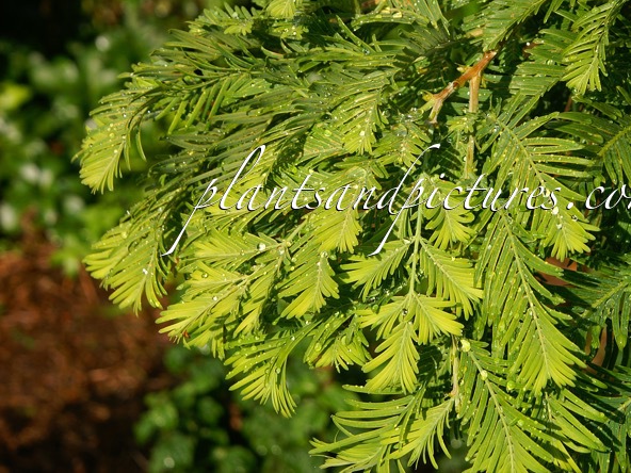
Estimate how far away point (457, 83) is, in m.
1.093
